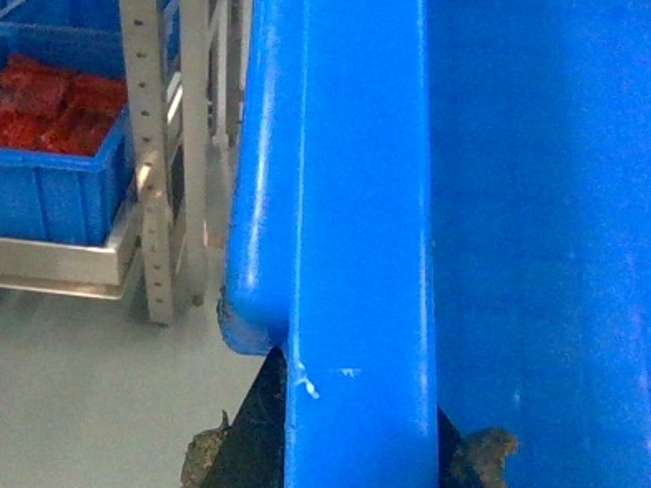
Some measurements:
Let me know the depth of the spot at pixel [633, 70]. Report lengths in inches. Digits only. 10.5
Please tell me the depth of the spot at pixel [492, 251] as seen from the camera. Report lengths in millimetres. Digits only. 246
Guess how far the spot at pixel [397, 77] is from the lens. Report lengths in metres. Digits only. 0.077
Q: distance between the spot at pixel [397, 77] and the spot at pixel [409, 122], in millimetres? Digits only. 6
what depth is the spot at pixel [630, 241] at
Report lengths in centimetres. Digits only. 24.9
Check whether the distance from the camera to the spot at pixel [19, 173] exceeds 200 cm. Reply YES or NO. NO
